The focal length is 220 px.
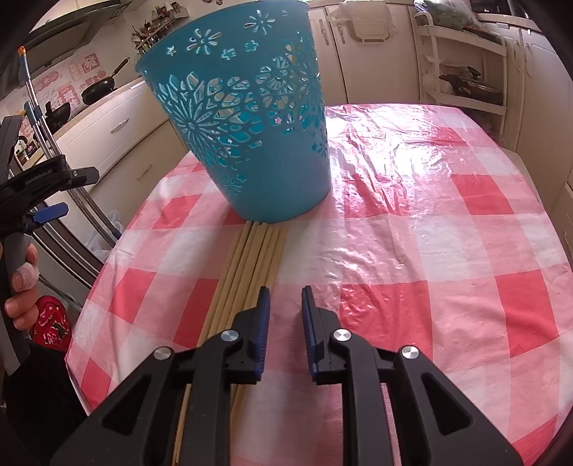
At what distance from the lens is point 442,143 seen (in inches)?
7.60

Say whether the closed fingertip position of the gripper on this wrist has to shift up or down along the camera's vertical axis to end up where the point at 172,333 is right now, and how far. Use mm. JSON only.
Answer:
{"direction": "down", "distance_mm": 31}

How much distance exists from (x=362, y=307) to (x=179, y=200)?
24.4 cm

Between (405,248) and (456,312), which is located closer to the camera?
(456,312)

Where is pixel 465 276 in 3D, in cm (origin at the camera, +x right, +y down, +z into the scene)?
(11.2, 2.3, 10.3)

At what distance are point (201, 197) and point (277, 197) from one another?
0.417 feet

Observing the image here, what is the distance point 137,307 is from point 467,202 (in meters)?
0.301

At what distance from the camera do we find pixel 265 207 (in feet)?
0.547

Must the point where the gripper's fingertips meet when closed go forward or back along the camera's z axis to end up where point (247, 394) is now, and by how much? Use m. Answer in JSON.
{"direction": "back", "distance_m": 0.032}

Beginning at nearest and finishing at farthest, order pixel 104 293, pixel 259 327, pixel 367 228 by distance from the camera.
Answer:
pixel 259 327
pixel 367 228
pixel 104 293

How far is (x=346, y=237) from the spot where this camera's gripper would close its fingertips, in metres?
0.061

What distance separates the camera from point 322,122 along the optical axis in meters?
0.144

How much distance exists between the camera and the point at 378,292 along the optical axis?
118 millimetres

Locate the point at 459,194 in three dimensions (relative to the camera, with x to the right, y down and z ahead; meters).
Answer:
(0.149, -0.040, 0.144)

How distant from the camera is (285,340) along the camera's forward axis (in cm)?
11.5

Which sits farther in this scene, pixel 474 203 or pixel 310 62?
pixel 474 203

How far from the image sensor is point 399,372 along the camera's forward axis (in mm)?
60

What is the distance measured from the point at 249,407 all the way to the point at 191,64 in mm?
182

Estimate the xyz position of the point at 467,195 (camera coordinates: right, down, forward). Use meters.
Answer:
(0.157, -0.039, 0.140)

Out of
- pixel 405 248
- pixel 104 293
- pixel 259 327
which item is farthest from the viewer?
pixel 104 293

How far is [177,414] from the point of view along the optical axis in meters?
0.050

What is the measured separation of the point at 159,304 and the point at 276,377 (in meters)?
0.115

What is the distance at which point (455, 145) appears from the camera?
0.610 ft

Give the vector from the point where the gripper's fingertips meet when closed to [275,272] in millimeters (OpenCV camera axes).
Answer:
(-8, -14, 19)

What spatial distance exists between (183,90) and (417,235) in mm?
172

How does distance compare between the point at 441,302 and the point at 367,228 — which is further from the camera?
the point at 367,228

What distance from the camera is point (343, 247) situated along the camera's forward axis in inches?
5.78
